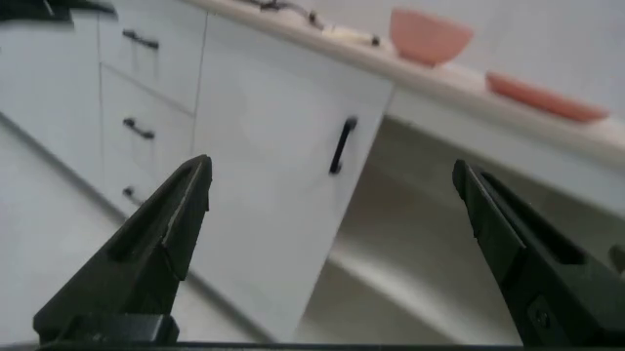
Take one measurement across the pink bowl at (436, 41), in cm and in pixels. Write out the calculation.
Physical size ≈ 12.5 cm
Edge pixels: (391, 29), (463, 48)
Size in the image = sqrt((463 - 391)^2 + (48 - 29)^2) = 74 px
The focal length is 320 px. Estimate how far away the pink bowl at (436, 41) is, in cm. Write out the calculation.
Depth = focal length * physical size / size in the image = 320 * 12.5 / 74 = 54.1 cm
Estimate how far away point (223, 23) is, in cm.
59.3
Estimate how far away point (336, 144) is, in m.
0.547
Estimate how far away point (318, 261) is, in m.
0.647
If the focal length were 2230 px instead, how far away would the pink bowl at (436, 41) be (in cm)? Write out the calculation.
Depth = focal length * physical size / size in the image = 2230 * 12.5 / 74 = 376.7 cm
